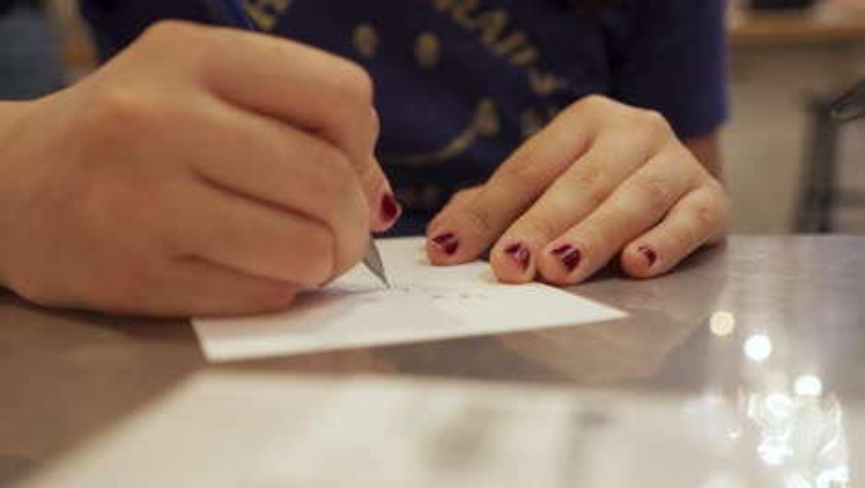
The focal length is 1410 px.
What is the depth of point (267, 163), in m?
0.382
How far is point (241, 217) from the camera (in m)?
0.388
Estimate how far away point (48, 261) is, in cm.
41.0
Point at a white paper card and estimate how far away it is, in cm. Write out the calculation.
Position in the image: (400, 309)
Edges: (196, 331), (621, 313)
Span in the image = √((621 - 196)² + (331 - 313)²) = 425 px
Physical span ≈ 12.5 cm
Distance = focal length · physical span / span in the image = 1410 · 12.5 / 425 = 41.5 cm
